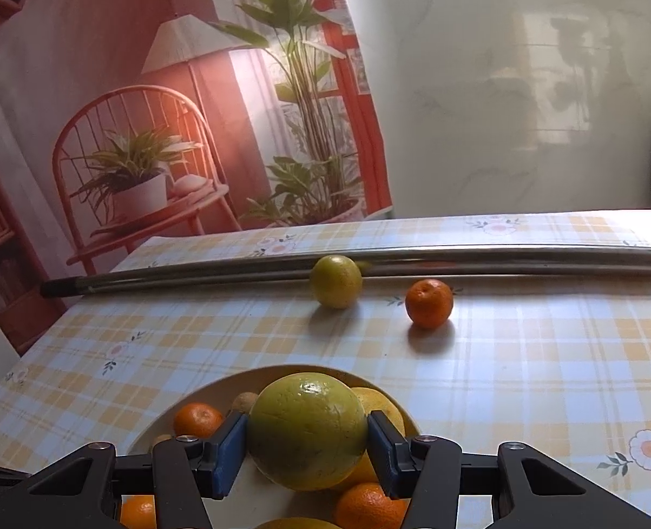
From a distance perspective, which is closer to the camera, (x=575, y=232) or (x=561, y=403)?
(x=561, y=403)

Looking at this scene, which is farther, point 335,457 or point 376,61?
point 376,61

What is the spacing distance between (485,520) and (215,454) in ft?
0.517

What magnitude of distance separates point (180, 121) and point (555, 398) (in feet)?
3.223

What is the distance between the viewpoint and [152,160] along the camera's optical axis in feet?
3.048

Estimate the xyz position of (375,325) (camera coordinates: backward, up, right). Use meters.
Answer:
(-0.336, -0.051, 0.042)

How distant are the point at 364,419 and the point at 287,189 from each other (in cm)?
104.3

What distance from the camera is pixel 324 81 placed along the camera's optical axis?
107.3 centimetres

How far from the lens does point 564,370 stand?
241 mm

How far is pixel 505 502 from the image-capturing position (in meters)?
0.064

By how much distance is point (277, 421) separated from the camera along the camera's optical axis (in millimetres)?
125

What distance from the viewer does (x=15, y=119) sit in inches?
28.25

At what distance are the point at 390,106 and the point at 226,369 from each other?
123.7 cm

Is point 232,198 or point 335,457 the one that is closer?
point 335,457

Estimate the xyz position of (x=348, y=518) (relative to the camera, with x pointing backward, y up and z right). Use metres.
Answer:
(-0.161, -0.117, 0.012)

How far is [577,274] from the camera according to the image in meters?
0.321

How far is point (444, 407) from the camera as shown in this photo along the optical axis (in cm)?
24.4
